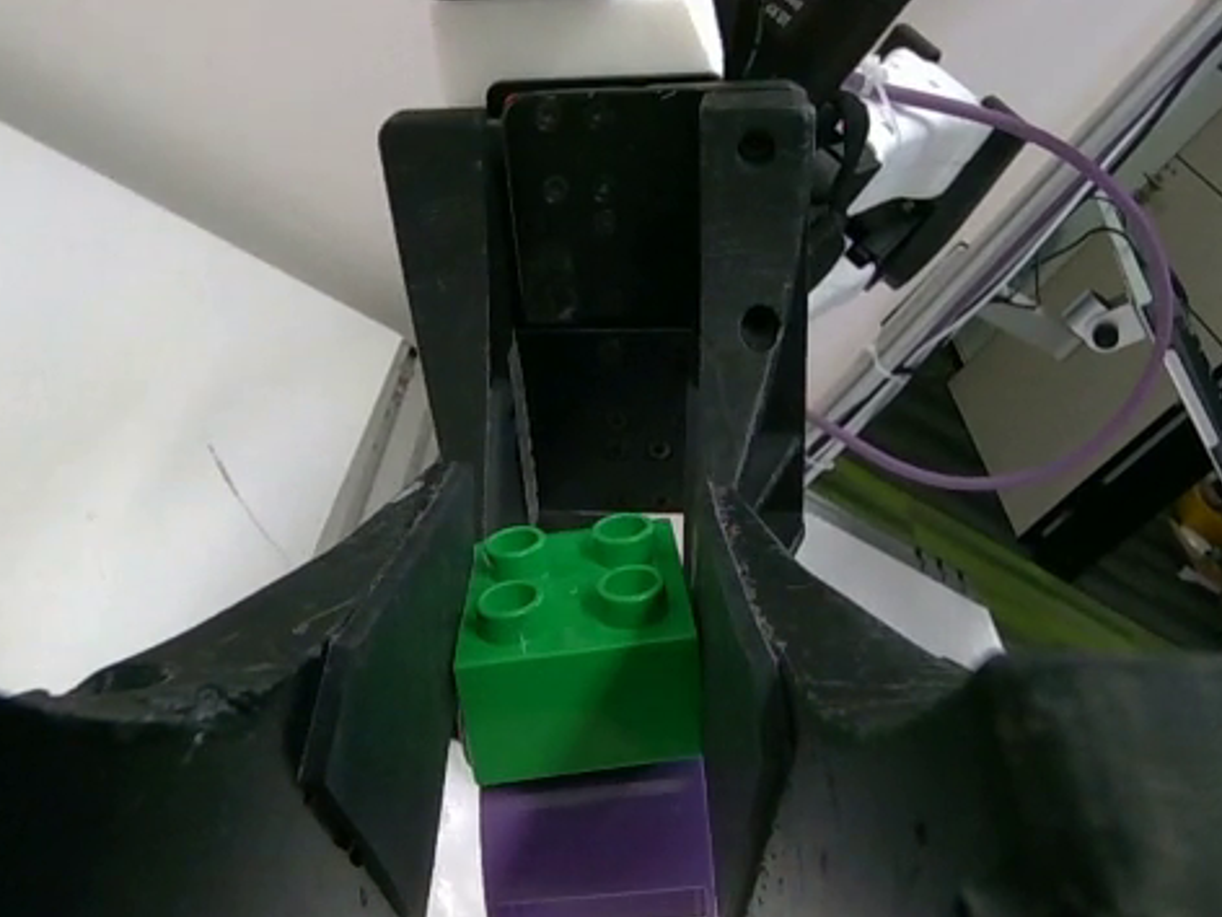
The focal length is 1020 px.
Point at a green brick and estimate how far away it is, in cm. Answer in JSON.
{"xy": [578, 677], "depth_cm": 13.0}
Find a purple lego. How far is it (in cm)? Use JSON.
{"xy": [583, 850], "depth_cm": 14.1}
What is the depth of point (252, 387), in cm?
68.8
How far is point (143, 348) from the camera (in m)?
0.66
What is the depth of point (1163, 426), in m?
3.28
